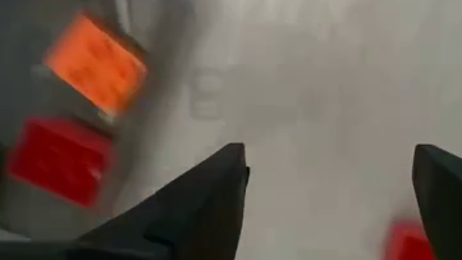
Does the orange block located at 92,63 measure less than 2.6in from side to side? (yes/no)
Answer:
yes
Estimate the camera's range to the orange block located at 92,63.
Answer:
Close to 0.207m.
